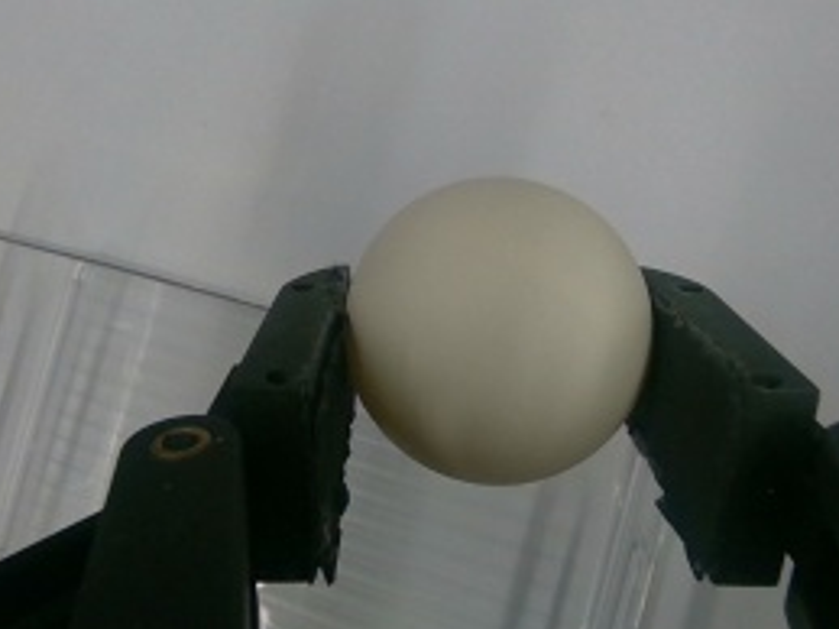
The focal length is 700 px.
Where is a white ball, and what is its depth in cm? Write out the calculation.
Location: (497, 303)
Edge pixels: (351, 330), (649, 330)
Size in pixels = 649 − 351 = 298 px
Real size ≈ 3.8 cm
Depth = focal length × real size ÷ size in pixels = 700 × 3.8 ÷ 298 = 8.9 cm
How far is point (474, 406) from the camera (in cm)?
8.3
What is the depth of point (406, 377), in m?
0.085
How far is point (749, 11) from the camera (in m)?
0.260
